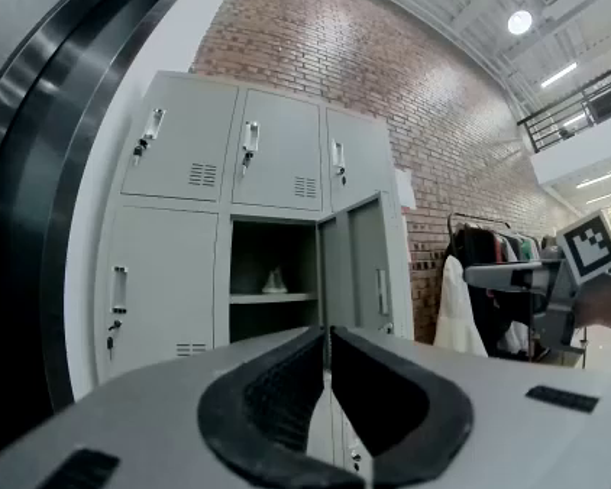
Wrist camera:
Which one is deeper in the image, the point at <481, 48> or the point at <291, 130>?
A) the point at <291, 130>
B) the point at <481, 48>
B
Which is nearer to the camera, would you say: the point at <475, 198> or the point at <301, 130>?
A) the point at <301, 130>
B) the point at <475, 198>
A
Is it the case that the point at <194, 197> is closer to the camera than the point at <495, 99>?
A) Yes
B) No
A
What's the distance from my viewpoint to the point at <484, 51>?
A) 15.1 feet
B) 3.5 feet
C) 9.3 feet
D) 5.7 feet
C
